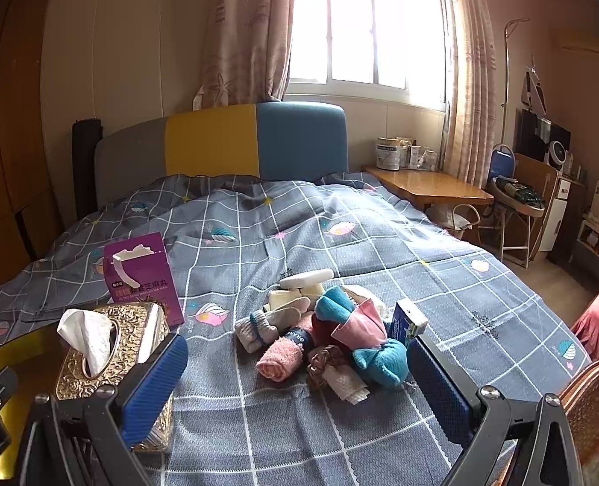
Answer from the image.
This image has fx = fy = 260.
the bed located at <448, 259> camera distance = 56.5 cm
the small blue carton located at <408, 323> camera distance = 31.2 cm
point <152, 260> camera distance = 32.6 cm
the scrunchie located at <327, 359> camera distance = 29.8 cm
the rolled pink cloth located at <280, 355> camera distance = 29.7 cm
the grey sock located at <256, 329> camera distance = 34.5 cm
